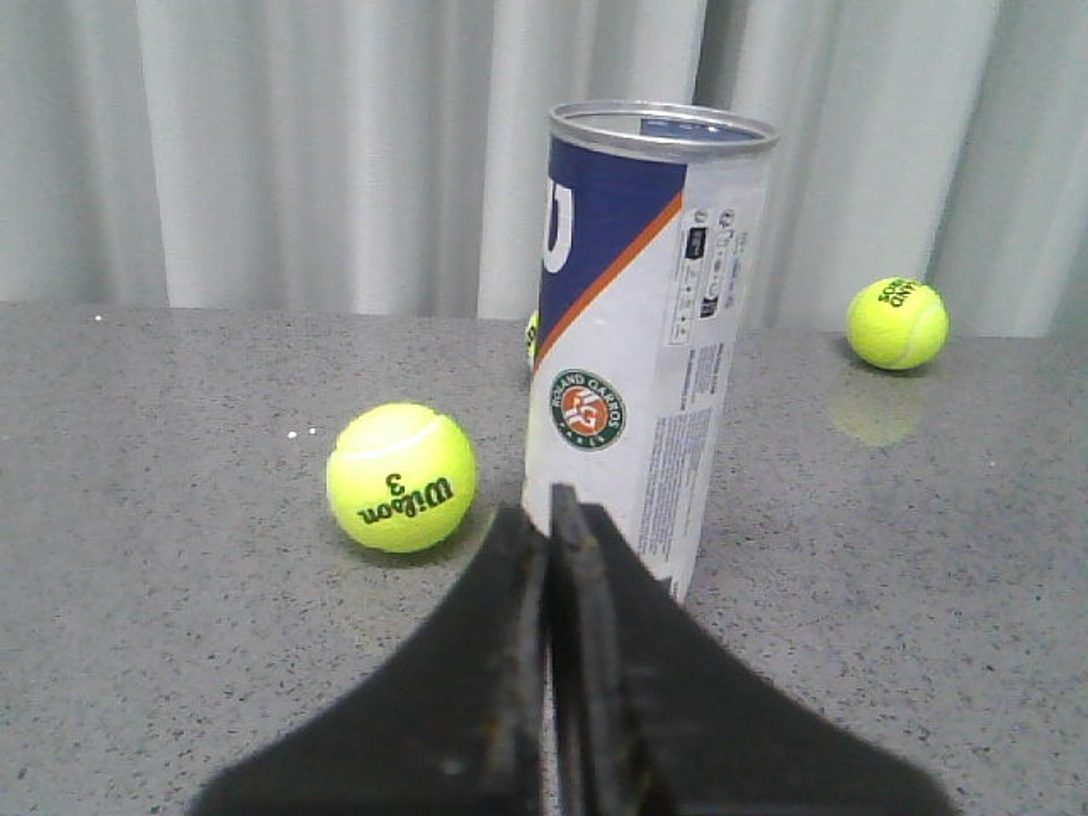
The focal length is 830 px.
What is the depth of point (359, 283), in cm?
63.1
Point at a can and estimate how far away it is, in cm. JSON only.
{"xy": [655, 182], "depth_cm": 24.4}
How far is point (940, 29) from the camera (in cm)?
59.1
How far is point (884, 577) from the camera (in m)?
0.399
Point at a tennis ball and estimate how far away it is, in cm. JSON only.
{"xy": [402, 463], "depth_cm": 35.6}
